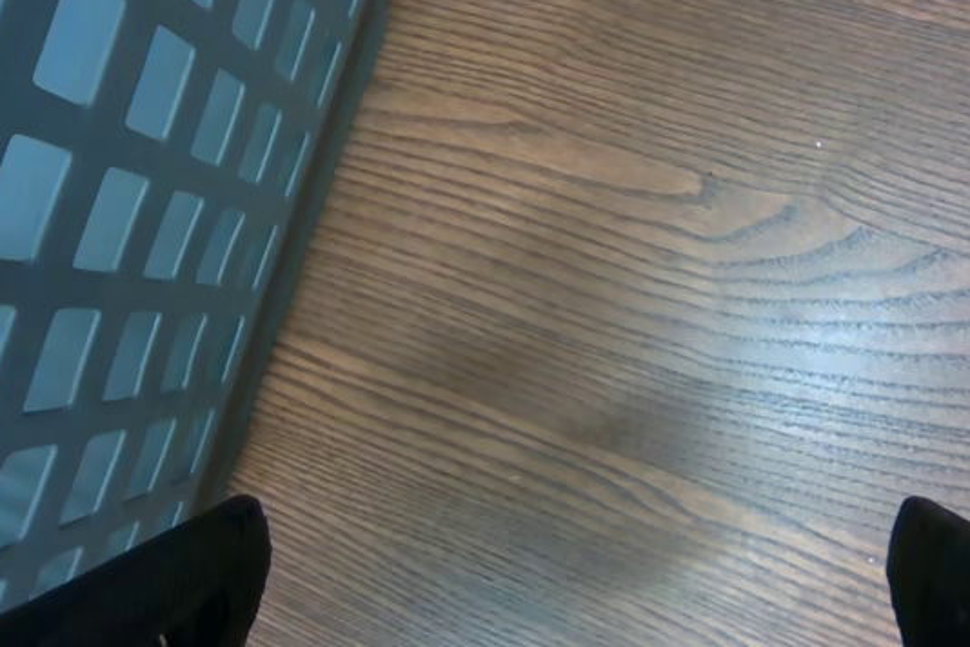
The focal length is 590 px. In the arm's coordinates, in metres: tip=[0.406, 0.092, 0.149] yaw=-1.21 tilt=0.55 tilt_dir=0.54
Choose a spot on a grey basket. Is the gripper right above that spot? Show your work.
Grey basket: pixel (173, 99)
Where the gripper would land: (606, 431)
Offset right in the image: about -0.103 m
Offset up in the image: about 0.093 m
Image right, in the arm's axes = (cos(yaw), sin(yaw)) = (cos(-1.21), sin(-1.21)) = (0.353, -0.936)
Image up, in the arm's axes = (-sin(yaw), cos(yaw)) = (0.936, 0.353)
Move = offset right * image right + offset up * image up = -0.103 * (0.353, -0.936) + 0.093 * (0.936, 0.353) = (0.051, 0.129) m
Target = tip + move = (0.406, 0.092) + (0.051, 0.129) = (0.457, 0.221) m
Length of the move = sqrt(0.051^2 + 0.129^2) = 0.139 m
Lined up (within 0.02 m)? 0.139 >= 0.02, so no
